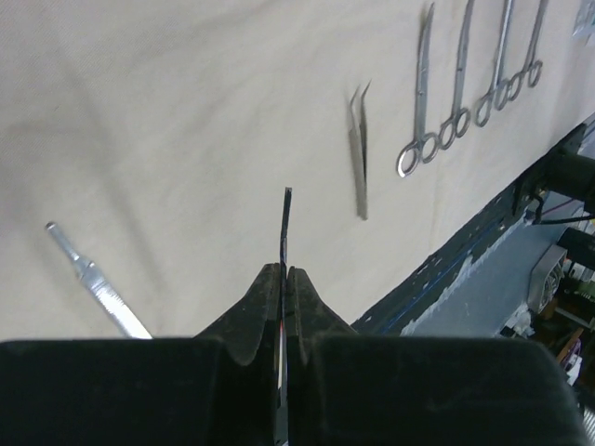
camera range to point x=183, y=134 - 20 cm
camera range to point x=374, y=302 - 43 cm
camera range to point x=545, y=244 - 85 cm
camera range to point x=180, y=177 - 21 cm
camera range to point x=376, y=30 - 26 cm
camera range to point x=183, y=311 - 25 cm
